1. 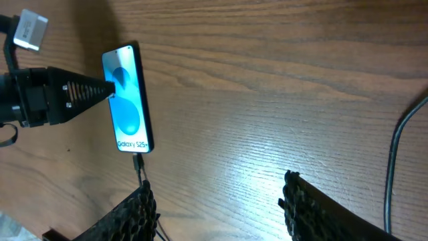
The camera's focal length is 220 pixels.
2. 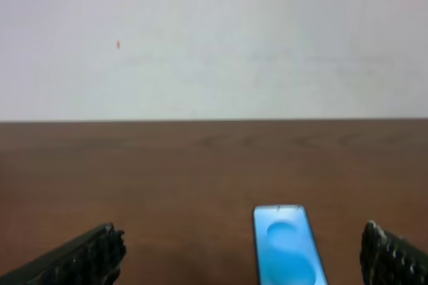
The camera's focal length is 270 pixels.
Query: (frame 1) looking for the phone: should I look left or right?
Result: Left
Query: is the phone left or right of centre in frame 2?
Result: Right
